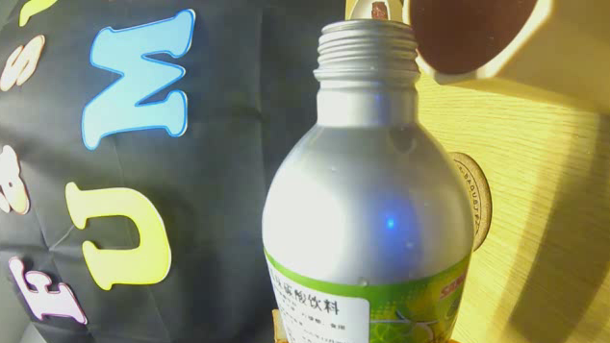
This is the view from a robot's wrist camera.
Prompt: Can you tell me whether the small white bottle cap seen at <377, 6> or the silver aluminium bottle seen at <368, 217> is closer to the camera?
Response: The silver aluminium bottle

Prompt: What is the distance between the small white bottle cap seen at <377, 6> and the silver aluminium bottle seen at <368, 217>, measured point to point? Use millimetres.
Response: 444 mm

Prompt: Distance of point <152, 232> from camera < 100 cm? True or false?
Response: True

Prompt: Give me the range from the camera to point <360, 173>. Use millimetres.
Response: 71 mm

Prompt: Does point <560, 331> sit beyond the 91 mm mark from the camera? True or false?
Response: True

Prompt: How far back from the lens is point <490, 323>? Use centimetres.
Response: 20.7 cm

